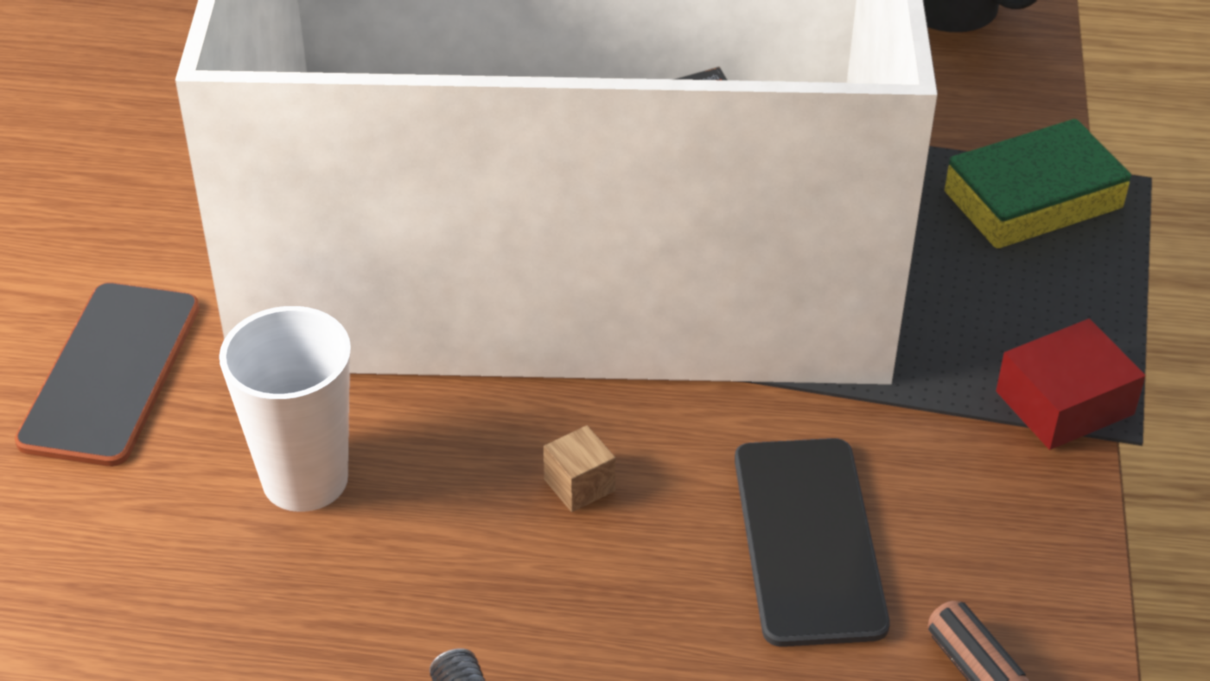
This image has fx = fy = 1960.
distance camera the cup @ (297, 423)
approximately 104.8 centimeters
Tell me the distance between the camera and the sponge @ (1036, 182).
approximately 126.7 centimeters
how far is it the block @ (1070, 384) to the phone @ (108, 375)
approximately 57.0 centimeters
how much further back is the point at (292, 22) compared to the block @ (1070, 384)
approximately 19.1 centimeters
please estimate depth for the point at (1056, 181)
approximately 126.8 centimeters
Out of the phone @ (108, 375) and the point at (1171, 262), which one is the farther away?
the point at (1171, 262)
how far away is the cup @ (297, 423) from the sponge @ (1036, 182)
approximately 51.6 centimeters
